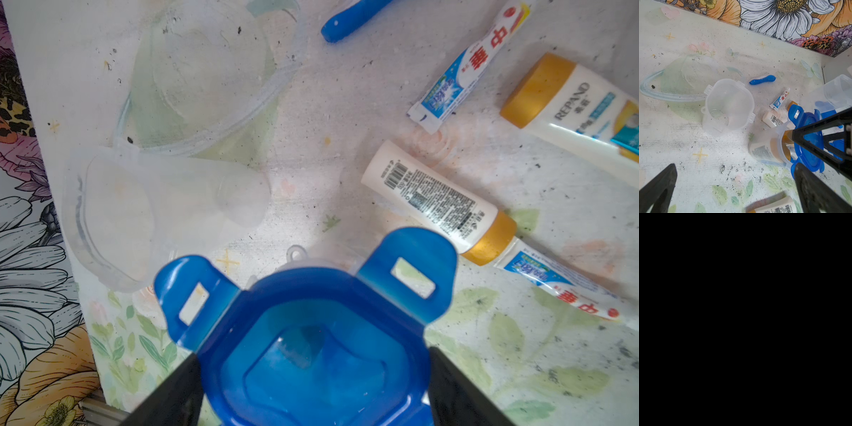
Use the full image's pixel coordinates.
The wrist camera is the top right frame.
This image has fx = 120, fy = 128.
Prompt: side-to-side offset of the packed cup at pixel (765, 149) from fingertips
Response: It's 56 mm right.

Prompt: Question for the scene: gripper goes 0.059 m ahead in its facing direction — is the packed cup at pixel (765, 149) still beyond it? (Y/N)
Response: Y.

